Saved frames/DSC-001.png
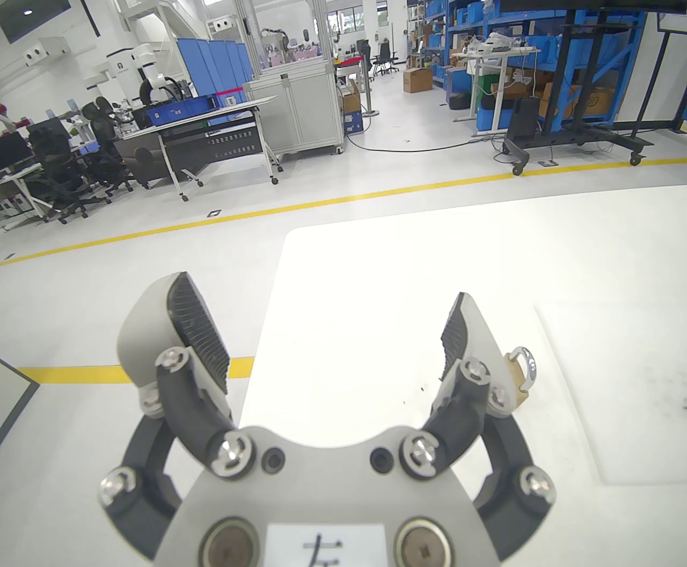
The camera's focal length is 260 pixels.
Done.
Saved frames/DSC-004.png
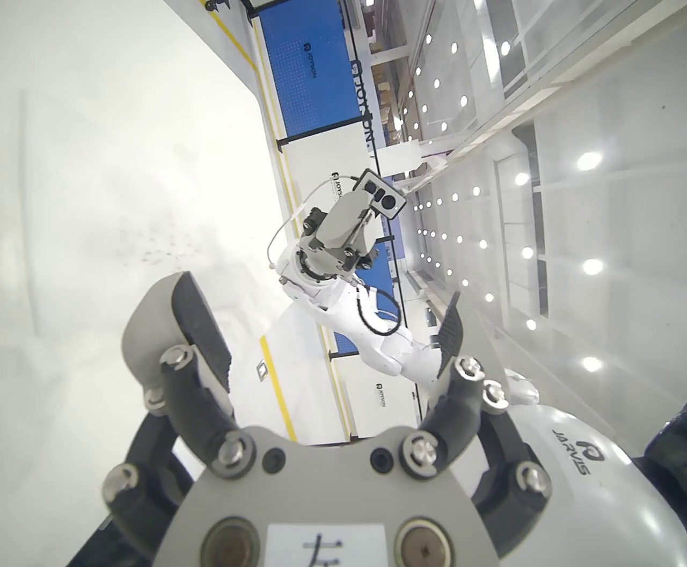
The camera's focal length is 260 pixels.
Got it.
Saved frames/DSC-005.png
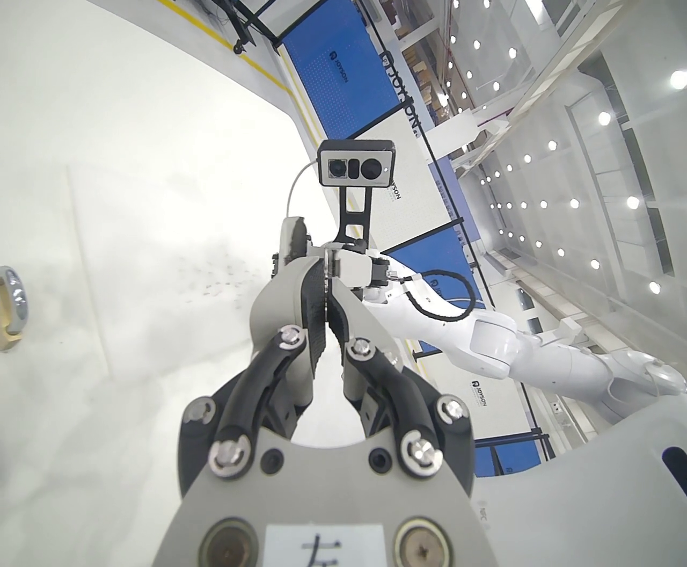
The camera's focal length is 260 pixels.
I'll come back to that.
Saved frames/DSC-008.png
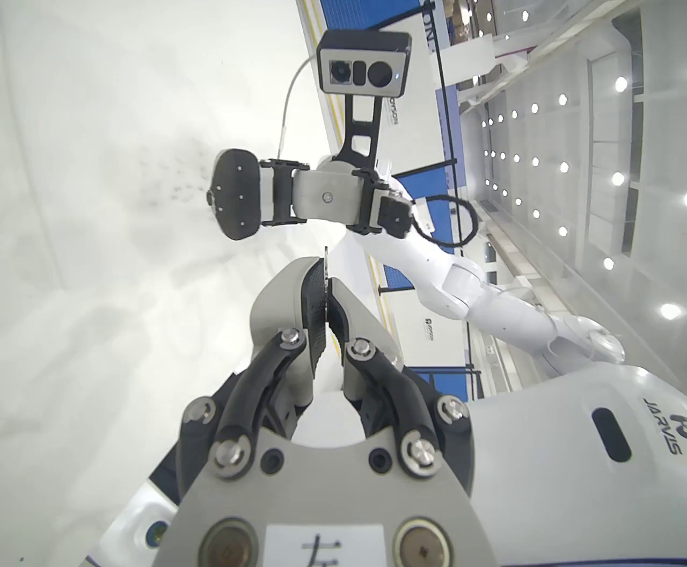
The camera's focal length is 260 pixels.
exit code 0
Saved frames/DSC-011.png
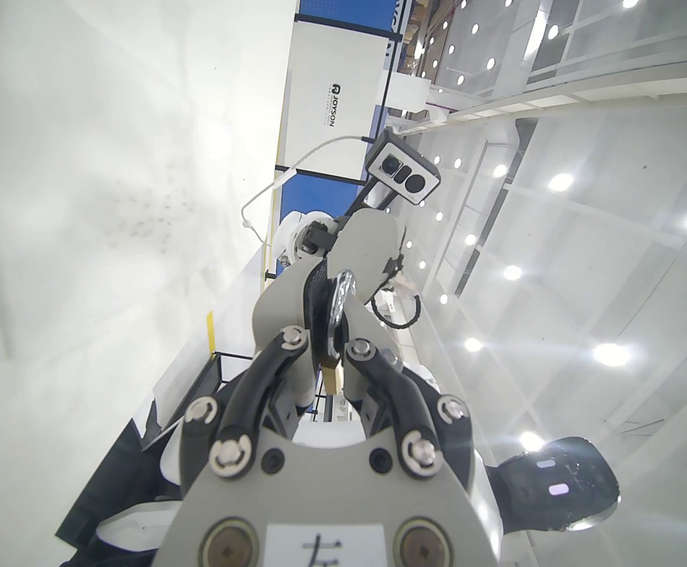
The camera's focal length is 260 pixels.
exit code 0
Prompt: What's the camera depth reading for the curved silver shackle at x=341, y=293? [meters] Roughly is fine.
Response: 0.1m

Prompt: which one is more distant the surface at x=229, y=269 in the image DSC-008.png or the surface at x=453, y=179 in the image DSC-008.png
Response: the surface at x=453, y=179 in the image DSC-008.png

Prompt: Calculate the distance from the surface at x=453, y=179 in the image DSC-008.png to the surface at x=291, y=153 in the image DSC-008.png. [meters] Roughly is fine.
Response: 2.7m

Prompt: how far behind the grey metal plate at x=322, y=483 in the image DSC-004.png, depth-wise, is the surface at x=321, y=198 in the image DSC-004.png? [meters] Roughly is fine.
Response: 3.0m

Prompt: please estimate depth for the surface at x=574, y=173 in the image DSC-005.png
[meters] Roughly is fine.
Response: 4.2m

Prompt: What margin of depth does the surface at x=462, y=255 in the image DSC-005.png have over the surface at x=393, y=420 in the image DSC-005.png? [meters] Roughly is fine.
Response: 2.8m

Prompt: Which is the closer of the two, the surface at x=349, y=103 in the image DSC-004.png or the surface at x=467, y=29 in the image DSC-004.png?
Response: the surface at x=349, y=103 in the image DSC-004.png

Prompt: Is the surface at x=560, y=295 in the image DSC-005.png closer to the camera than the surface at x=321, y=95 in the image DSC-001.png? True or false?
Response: false

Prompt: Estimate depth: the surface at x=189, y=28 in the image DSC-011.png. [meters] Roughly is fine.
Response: 0.2m

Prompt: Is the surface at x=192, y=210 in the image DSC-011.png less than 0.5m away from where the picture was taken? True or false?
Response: true

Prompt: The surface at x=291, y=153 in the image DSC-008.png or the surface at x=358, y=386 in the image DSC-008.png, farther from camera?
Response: the surface at x=291, y=153 in the image DSC-008.png

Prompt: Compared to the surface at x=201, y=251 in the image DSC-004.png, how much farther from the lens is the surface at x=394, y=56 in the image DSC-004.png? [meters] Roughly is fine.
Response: 5.1m

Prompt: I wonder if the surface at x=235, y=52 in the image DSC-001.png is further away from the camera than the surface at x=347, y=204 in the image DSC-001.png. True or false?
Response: true

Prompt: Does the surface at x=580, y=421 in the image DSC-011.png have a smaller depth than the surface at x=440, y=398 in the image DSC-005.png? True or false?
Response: false

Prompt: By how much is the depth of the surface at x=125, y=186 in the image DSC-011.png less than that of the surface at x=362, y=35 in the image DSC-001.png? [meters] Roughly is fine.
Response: 5.3m

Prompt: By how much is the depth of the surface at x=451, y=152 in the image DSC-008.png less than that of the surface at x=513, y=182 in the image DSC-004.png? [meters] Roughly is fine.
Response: 1.9m

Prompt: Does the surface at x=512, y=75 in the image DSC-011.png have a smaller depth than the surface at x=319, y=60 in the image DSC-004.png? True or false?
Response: false

